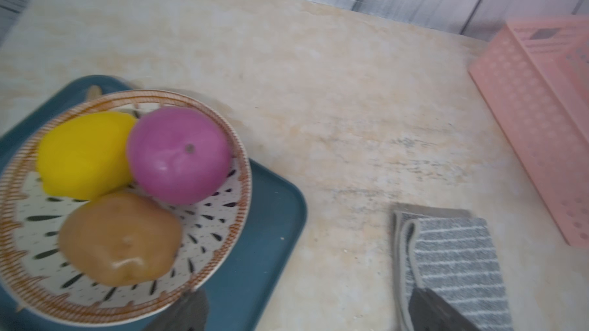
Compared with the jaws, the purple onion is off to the left.
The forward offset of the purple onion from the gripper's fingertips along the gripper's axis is 0.100 m.
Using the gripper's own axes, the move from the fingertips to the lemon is 0.182 m left, 0.012 m up and 0.105 m forward.
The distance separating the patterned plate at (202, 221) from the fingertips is 0.162 m.
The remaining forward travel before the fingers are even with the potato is 0.062 m.
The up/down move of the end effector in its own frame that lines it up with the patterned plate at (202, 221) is 0.060 m down.
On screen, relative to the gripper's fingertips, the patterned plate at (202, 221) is higher.
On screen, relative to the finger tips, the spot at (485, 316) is lower.
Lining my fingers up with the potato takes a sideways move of 0.138 m left.
